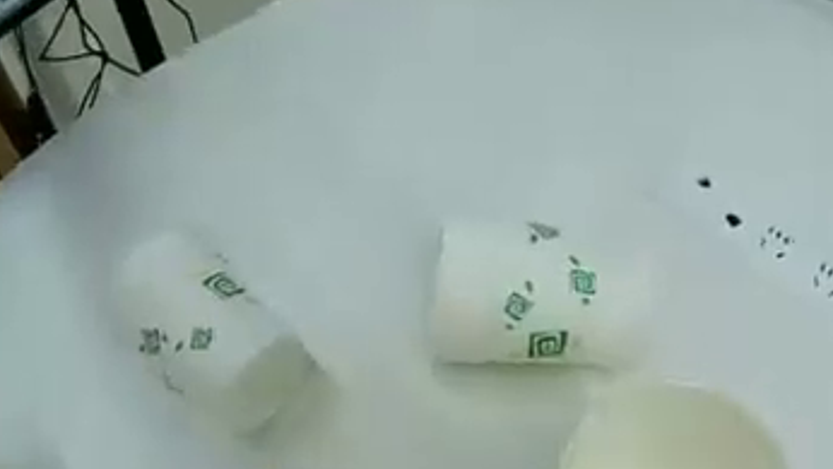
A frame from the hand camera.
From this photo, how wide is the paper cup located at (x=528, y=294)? 5.6 cm
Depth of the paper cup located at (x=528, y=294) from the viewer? 19.2 cm
